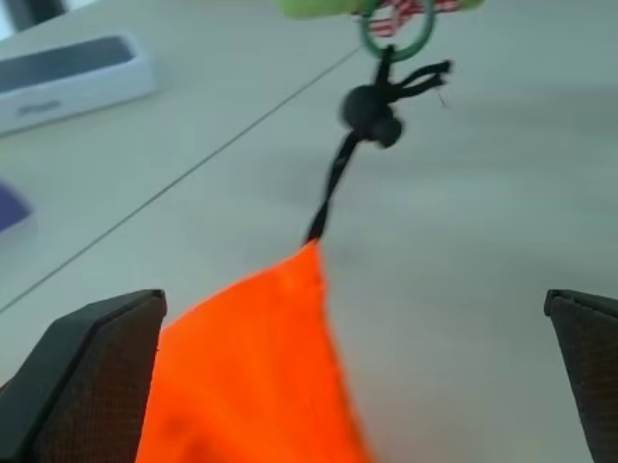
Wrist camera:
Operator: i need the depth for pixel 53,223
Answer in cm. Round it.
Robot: 31 centimeters
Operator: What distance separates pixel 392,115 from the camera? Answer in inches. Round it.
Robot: 9 inches
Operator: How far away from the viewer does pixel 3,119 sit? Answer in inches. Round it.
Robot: 16 inches
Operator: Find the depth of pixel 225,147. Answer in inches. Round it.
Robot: 14 inches
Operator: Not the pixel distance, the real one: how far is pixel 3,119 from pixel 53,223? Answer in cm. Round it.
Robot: 14 centimeters
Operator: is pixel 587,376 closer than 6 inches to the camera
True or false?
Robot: true
